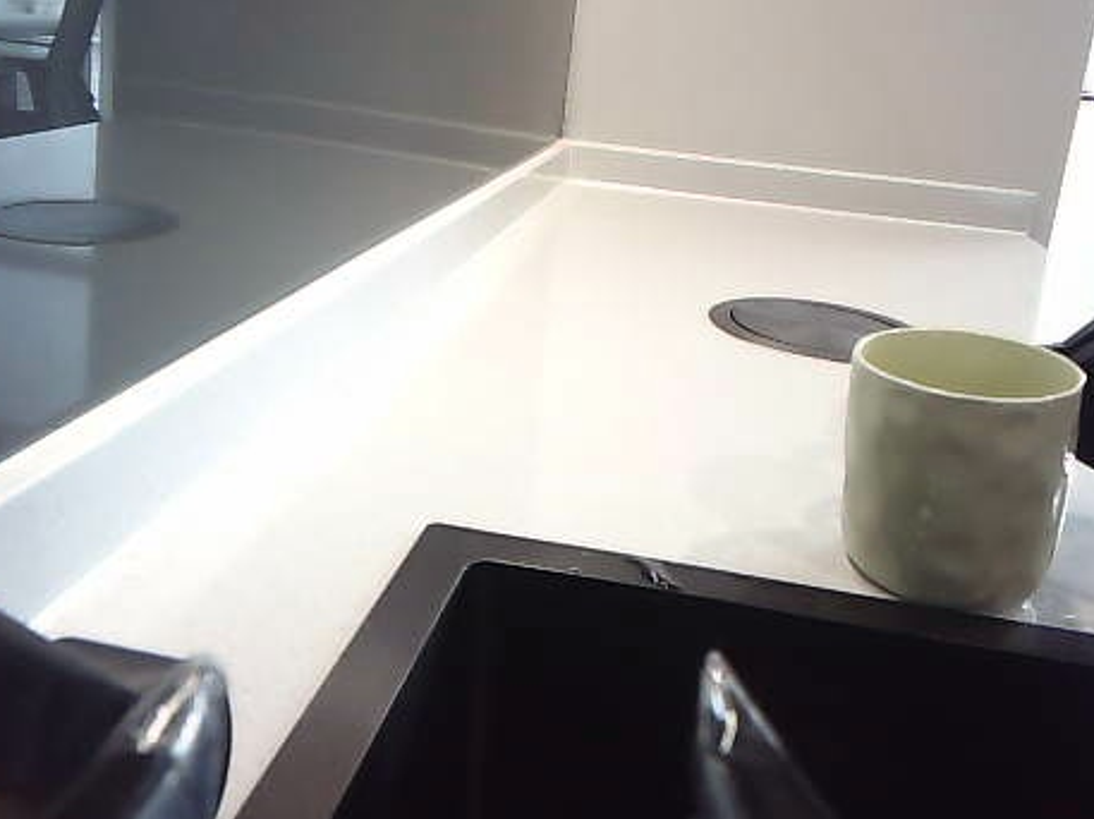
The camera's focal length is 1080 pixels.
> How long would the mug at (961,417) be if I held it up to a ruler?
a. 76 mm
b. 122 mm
b
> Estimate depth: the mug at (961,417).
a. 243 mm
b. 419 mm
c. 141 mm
b
